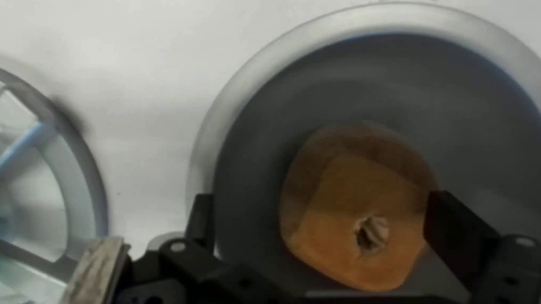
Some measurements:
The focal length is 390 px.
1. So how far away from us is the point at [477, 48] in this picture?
The distance between the lens and the point at [477, 48] is 16.0 centimetres.
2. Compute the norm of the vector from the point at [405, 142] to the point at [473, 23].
Taking depth into account, the point at [405, 142] and the point at [473, 23] are 5.4 centimetres apart.
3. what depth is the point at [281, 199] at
From the viewpoint of this photo, the point at [281, 199] is 16.8 centimetres away.
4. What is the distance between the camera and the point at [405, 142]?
The distance from the camera to the point at [405, 142] comes out to 15.9 centimetres.
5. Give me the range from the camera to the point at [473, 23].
The distance from the camera to the point at [473, 23] comes out to 16.0 centimetres.
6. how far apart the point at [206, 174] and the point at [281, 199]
The distance separating the point at [206, 174] and the point at [281, 199] is roughly 3.4 centimetres.
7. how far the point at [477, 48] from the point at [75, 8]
The distance of the point at [477, 48] from the point at [75, 8] is about 16.3 centimetres.
